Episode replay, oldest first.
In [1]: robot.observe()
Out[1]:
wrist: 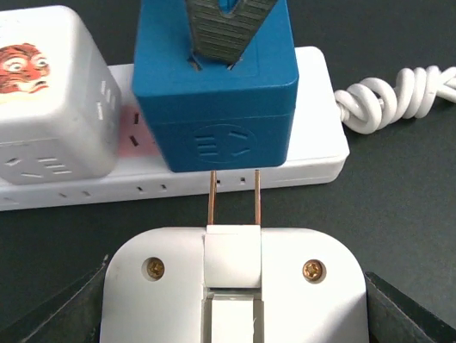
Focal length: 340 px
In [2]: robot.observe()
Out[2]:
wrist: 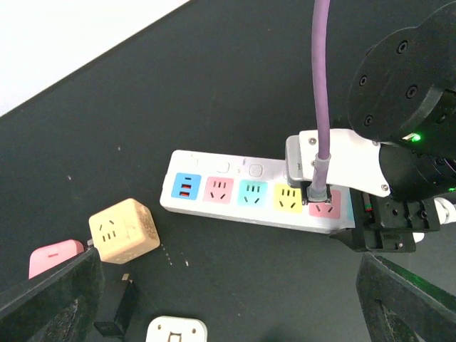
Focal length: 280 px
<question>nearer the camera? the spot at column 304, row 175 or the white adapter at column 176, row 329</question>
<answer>the spot at column 304, row 175</answer>
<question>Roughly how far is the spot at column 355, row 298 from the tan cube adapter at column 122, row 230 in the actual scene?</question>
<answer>10.6 inches</answer>
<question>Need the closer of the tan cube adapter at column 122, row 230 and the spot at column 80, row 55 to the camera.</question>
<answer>the tan cube adapter at column 122, row 230</answer>
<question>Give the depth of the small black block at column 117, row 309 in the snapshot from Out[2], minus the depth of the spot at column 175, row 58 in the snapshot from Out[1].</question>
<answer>6.7 inches</answer>
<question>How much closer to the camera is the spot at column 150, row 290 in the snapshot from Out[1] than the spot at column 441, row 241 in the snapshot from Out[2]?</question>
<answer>9.0 inches</answer>
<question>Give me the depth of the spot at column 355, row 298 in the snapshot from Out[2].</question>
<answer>12.0 inches</answer>
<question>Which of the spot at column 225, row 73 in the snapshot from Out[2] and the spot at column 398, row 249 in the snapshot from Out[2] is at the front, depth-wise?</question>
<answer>the spot at column 398, row 249 in the snapshot from Out[2]</answer>
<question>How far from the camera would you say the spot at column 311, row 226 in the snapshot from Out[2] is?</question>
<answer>12.3 inches</answer>
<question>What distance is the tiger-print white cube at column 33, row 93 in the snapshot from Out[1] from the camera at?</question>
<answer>4.8 inches</answer>
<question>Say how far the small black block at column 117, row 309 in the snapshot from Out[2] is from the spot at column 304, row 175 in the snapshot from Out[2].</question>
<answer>9.4 inches</answer>
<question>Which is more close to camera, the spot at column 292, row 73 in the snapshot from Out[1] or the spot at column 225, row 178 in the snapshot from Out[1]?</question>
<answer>the spot at column 292, row 73 in the snapshot from Out[1]</answer>
